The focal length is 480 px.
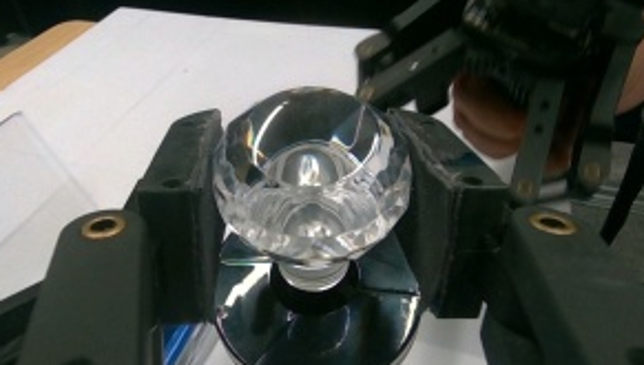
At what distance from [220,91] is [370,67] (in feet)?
0.803

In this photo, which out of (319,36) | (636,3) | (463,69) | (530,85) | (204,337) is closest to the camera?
(636,3)

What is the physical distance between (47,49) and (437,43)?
1.666 ft

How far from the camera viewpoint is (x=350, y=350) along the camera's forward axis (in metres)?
0.101

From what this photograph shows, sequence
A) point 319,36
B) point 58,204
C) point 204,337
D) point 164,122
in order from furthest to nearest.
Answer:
1. point 319,36
2. point 164,122
3. point 58,204
4. point 204,337

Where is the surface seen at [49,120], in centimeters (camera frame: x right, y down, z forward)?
(-23.7, -5.4, 39.8)

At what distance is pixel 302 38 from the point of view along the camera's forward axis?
20.07 inches

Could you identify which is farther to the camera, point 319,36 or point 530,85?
point 319,36

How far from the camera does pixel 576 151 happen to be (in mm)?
181

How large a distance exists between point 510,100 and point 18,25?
2.512 m

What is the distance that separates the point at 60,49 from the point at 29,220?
0.371 m

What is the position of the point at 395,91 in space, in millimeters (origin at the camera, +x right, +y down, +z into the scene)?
(30, -38, 207)

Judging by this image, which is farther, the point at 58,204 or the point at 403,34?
the point at 58,204

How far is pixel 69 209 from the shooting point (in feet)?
0.880

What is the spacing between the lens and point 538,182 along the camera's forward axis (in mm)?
178

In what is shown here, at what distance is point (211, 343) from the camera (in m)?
0.240

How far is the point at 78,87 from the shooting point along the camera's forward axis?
0.440 meters

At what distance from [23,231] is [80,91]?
0.761 feet

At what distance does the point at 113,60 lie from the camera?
0.481 metres

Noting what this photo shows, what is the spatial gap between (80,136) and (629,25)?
14.49 inches

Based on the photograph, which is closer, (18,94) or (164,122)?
(164,122)

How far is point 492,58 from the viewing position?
0.676 feet

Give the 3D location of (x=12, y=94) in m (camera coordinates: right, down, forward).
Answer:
(-0.295, -0.085, 0.432)
